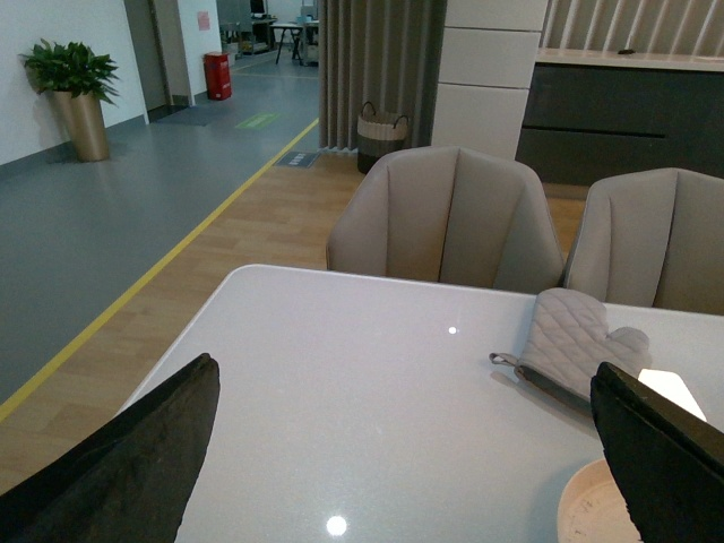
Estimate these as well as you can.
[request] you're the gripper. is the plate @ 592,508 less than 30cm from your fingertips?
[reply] No.
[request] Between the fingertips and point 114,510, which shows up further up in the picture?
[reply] The fingertips.
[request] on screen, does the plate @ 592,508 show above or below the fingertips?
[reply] Below.
